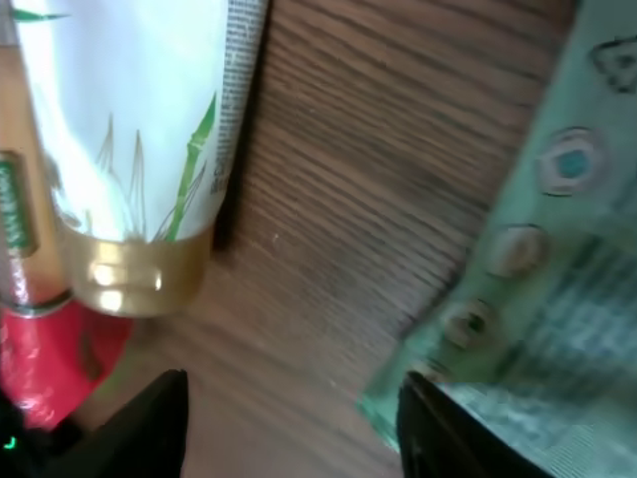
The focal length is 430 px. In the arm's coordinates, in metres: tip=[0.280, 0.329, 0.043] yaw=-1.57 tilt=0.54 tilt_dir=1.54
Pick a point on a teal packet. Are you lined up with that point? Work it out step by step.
Teal packet: at (566, 344)
Spot straight below the gripper: (377, 293)
Offset right in the picture ≈ 0.051 m
Offset up in the picture ≈ 0.003 m
Picture right, in the arm's axes = (cos(yaw), sin(yaw)) = (cos(-1.57), sin(-1.57)) = (0.001, -1.000)
Picture up, in the arm's axes = (-sin(yaw), cos(yaw)) = (1.000, 0.001)
Move = offset right × picture right + offset up × picture up = 0.051 × (0.001, -1.000) + 0.003 × (1.000, 0.001) = (0.003, -0.051) m
Target = tip + move = (0.280, 0.329) + (0.003, -0.051) = (0.283, 0.278) m
Distance to move = √(0.003² + (-0.051)²) = 0.051 m
Lined up (within 0.02 m)? 0.051 ≥ 0.02, so no
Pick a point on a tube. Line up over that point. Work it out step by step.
Tube: at (141, 65)
Spot straight below the gripper: (377, 293)
Offset right in the picture ≈ -0.064 m
Offset up in the picture ≈ 0.065 m
Picture right, in the arm's axes = (cos(yaw), sin(yaw)) = (cos(-1.57), sin(-1.57)) = (0.001, -1.000)
Picture up, in the arm's axes = (-sin(yaw), cos(yaw)) = (1.000, 0.001)
Move = offset right × picture right + offset up × picture up = -0.064 × (0.001, -1.000) + 0.065 × (1.000, 0.001) = (0.065, 0.064) m
Target = tip + move = (0.280, 0.329) + (0.065, 0.064) = (0.345, 0.393) m
Distance to move = √(0.065² + 0.064²) = 0.091 m
Lined up to begin with (within 0.02 m)? 0.091 ≥ 0.02, so no
